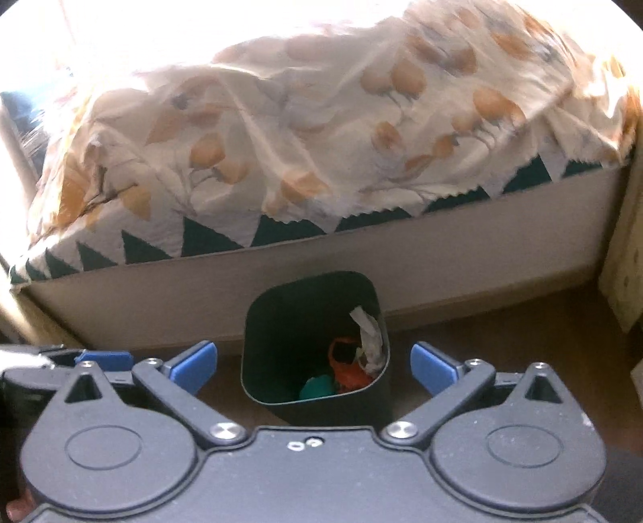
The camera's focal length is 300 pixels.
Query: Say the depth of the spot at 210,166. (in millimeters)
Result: About 371 mm.
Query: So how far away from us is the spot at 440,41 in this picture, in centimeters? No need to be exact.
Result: Roughly 28 cm.
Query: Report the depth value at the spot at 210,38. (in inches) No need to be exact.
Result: That's 12 in.
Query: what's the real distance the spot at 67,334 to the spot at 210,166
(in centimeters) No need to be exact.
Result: I'd say 83 cm.
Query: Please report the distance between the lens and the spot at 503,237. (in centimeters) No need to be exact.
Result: Estimated at 50 cm.
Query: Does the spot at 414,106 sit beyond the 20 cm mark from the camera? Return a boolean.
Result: true
